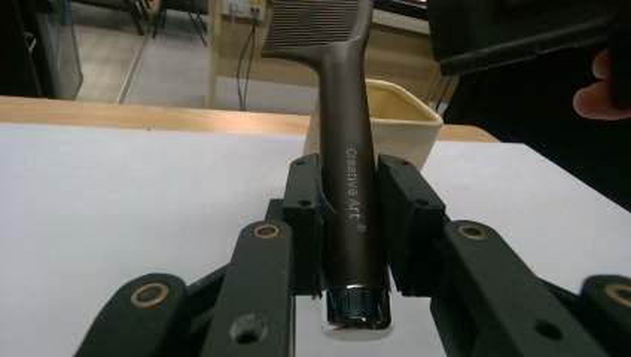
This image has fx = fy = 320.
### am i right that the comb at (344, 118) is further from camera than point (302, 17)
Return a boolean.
False

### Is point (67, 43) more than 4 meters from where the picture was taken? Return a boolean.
False

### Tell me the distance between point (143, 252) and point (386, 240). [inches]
Close to 7.6 inches.

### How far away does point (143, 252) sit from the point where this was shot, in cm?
The depth is 21.9 centimeters.

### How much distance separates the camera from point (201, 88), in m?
2.210 meters.

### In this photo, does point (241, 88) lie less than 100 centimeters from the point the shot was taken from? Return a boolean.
False

